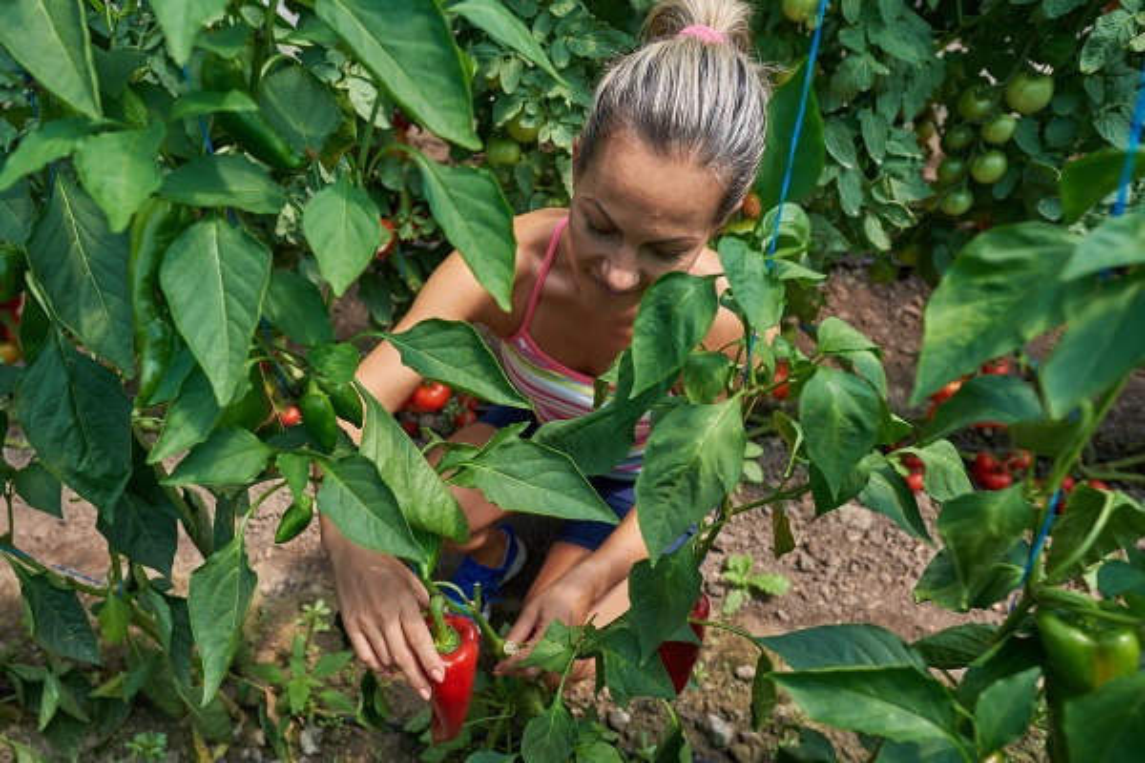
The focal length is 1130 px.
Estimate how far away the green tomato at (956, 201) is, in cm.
219.9
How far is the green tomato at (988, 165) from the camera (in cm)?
214.6
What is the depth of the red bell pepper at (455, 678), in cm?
136.7
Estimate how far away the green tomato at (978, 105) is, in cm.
214.8
